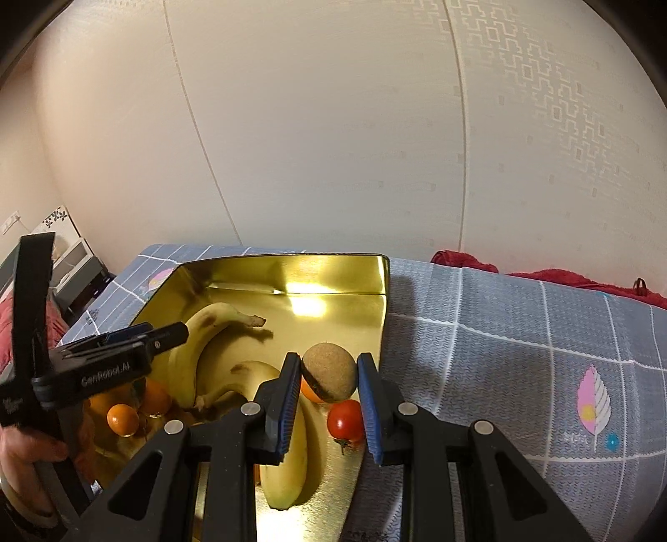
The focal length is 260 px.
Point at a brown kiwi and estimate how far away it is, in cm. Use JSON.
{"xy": [329, 377], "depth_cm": 10.8}
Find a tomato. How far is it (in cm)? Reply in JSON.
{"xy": [344, 421], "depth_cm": 14.9}
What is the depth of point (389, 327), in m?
0.229
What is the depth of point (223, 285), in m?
0.317
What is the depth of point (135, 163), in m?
0.442
